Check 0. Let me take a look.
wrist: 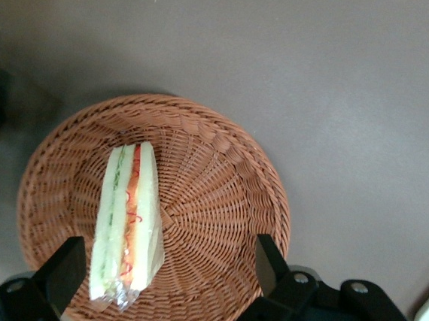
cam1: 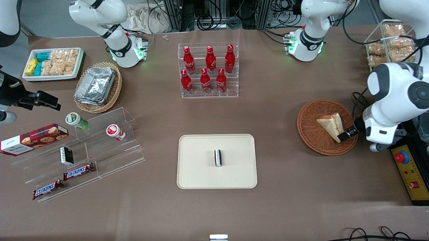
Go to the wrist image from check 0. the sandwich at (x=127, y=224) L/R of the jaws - left
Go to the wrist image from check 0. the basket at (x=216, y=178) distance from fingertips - 0.178m
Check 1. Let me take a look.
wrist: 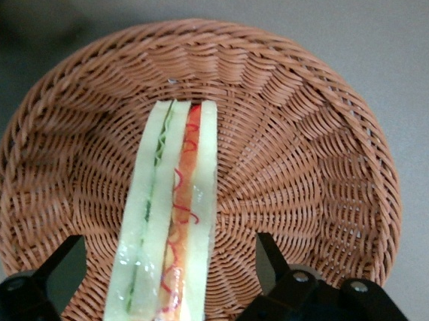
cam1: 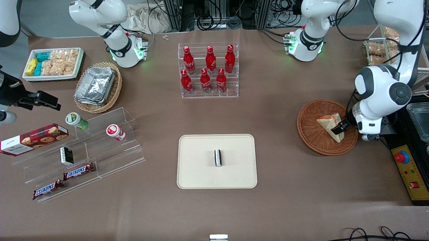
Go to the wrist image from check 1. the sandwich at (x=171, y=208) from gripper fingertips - 0.019m
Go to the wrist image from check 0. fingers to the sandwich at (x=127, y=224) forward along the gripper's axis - 0.099m
